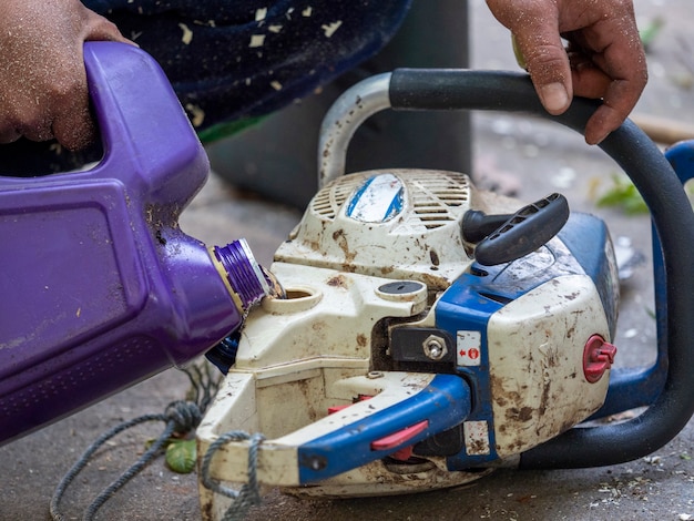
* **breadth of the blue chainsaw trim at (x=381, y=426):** 29 mm
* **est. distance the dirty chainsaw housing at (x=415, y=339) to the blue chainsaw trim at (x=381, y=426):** 93 mm
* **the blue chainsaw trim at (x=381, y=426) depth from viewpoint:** 1050 mm
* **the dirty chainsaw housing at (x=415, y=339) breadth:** 247 mm
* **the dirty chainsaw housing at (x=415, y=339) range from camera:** 1118 mm
